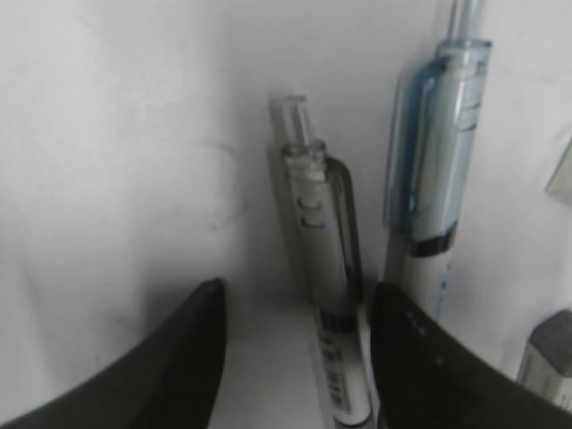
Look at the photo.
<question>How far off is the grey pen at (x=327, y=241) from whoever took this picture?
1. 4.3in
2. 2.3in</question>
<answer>1.</answer>
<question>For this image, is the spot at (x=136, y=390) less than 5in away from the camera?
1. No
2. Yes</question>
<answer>2.</answer>
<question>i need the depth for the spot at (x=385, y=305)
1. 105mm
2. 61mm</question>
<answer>1.</answer>
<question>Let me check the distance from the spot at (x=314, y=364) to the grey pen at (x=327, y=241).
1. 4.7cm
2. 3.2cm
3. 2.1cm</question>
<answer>1.</answer>
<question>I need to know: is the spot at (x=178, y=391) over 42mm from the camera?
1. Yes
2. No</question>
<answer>1.</answer>
